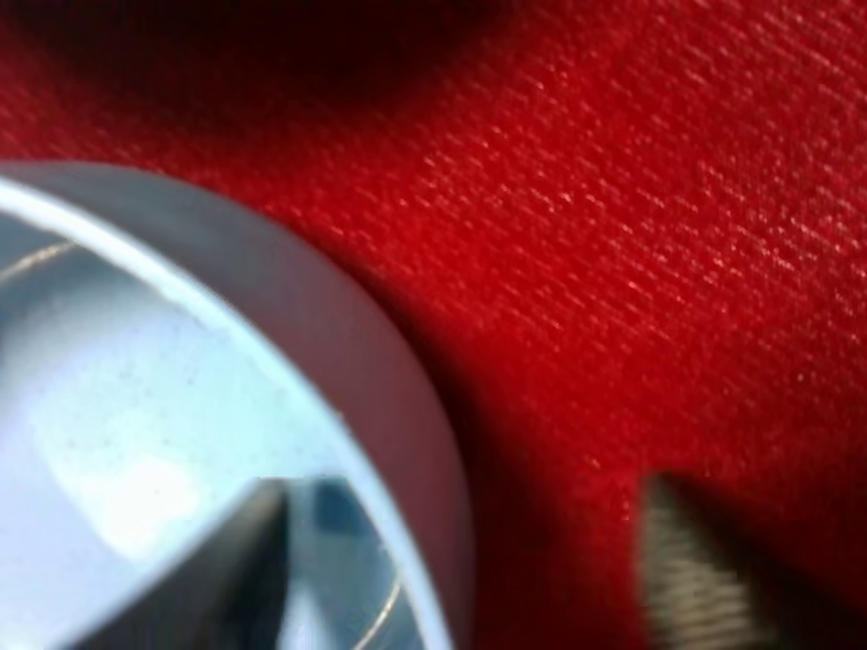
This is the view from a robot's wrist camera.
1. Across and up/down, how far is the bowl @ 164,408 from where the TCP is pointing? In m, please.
left by 0.045; up by 0.012
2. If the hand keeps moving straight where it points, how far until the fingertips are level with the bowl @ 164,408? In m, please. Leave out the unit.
0.017
